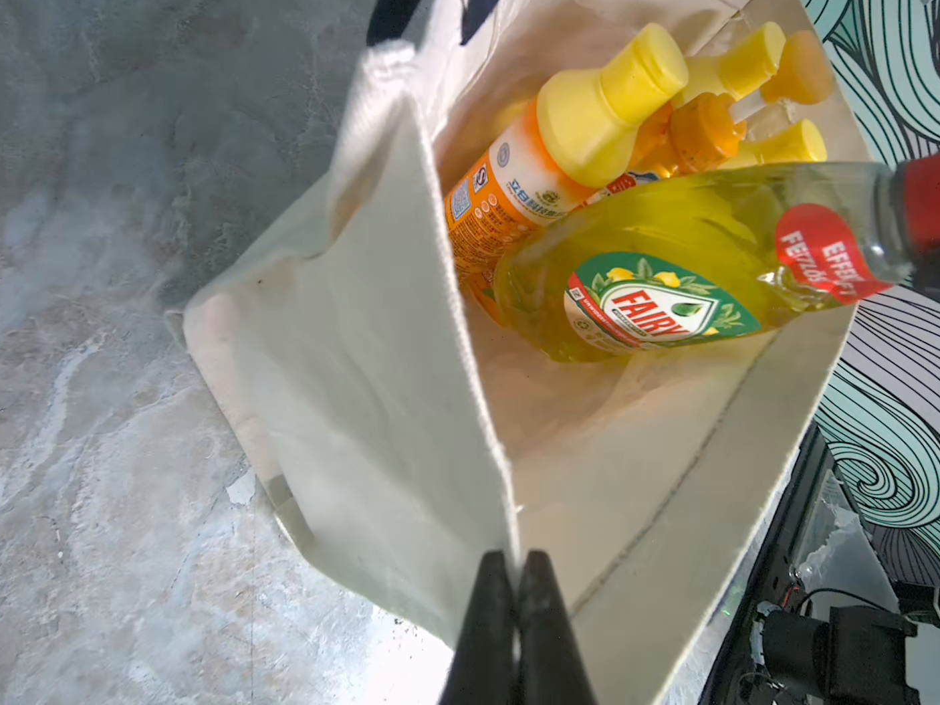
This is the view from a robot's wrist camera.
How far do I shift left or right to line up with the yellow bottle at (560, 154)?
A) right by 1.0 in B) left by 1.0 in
A
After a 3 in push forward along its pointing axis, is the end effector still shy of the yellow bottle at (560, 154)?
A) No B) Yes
B
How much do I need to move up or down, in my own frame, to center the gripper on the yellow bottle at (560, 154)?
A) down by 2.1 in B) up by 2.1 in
B
